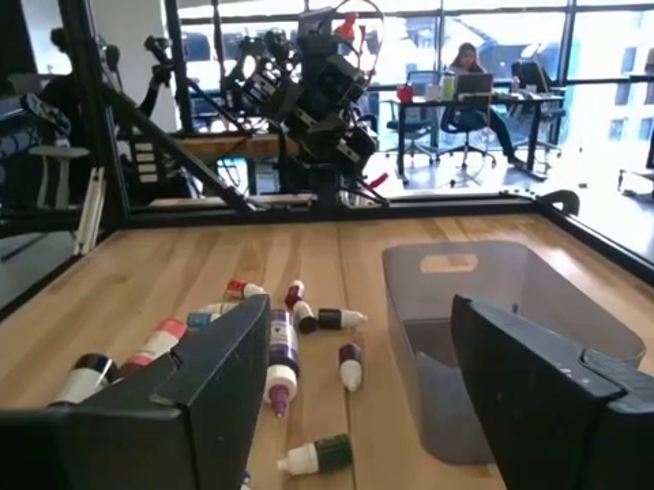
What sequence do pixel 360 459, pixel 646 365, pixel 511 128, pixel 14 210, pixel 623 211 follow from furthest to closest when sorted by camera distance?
1. pixel 511 128
2. pixel 623 211
3. pixel 14 210
4. pixel 646 365
5. pixel 360 459

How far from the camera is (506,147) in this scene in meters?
3.50

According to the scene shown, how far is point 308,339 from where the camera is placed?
1.393 feet

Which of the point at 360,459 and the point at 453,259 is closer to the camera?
the point at 360,459

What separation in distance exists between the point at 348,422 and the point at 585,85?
12.647 feet

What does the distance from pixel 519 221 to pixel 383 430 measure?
0.51 meters

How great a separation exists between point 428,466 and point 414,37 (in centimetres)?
355.0

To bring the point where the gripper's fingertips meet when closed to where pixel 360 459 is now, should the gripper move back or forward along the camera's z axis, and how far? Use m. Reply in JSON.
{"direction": "forward", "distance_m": 0.183}

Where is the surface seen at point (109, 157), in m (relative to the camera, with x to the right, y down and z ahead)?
(-0.338, -0.137, 0.690)

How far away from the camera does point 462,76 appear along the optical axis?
10.956 ft

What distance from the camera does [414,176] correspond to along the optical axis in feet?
11.13

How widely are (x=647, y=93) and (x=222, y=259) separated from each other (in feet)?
12.72

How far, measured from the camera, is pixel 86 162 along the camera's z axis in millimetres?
732

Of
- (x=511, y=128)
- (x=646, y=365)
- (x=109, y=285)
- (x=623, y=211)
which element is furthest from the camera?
(x=511, y=128)

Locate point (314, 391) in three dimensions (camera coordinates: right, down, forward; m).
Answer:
(-0.010, 0.117, 0.356)

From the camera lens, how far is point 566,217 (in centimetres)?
67.3

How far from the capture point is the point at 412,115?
3513 mm

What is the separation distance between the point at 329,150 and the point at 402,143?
119.76 inches

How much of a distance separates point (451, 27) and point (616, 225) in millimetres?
1841

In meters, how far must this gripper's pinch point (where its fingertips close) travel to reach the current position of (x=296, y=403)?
0.26

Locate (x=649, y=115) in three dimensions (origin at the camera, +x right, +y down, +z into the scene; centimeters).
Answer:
(245.2, -99.0, 332.0)

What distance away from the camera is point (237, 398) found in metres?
0.08

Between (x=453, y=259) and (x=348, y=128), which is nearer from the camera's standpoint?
(x=453, y=259)

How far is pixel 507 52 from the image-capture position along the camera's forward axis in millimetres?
3353

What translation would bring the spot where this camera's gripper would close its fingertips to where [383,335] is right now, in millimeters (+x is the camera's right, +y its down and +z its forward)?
(43, 68, 315)

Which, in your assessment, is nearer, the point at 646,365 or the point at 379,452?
the point at 379,452

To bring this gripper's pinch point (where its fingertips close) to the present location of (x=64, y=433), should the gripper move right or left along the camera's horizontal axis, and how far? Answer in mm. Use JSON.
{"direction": "left", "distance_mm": 33}
